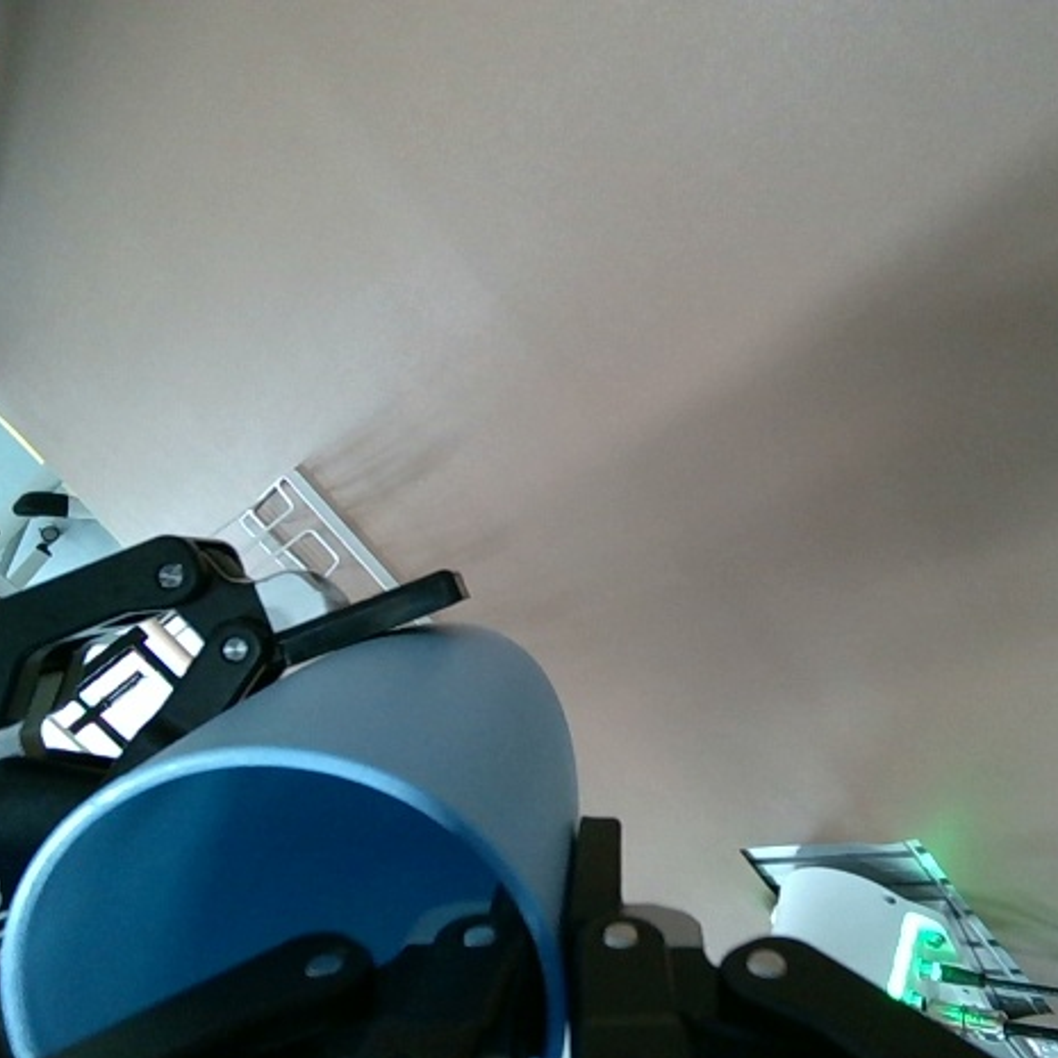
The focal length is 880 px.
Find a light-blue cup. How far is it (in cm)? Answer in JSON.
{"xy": [201, 886], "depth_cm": 16.0}
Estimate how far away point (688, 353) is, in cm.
53.6
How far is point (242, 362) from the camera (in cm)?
76.1
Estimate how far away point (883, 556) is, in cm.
55.7
